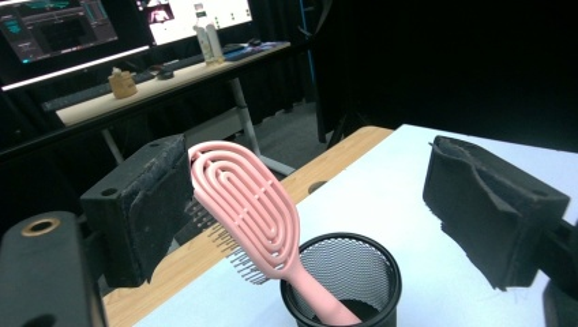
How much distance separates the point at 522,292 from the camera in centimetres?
28.2

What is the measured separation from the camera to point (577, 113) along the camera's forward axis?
81.9 cm

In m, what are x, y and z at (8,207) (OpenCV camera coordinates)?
(-1.204, 0.190, 1.264)

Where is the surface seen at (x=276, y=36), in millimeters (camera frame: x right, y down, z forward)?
(-101, -991, 2294)

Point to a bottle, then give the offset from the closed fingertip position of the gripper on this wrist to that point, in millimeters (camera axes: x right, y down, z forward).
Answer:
(205,38), offset (-354, -515, 1120)

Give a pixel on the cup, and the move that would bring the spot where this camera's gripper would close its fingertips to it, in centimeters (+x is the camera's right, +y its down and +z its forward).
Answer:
(348, 277), offset (5.2, 11.4, 17.6)

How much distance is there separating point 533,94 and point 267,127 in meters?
1.780

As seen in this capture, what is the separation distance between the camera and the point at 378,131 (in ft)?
2.166

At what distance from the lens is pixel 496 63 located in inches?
36.37

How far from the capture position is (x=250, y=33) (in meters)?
2.151

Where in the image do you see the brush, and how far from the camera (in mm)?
(248, 207), 212 mm

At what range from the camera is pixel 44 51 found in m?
1.178

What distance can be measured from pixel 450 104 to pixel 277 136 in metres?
1.314

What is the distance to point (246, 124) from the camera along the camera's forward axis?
1812 millimetres

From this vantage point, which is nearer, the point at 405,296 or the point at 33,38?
the point at 405,296

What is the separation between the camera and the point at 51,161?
128.5cm

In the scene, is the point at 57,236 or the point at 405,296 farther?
the point at 405,296

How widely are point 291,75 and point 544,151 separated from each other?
2.223 m

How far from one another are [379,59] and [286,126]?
3.869ft
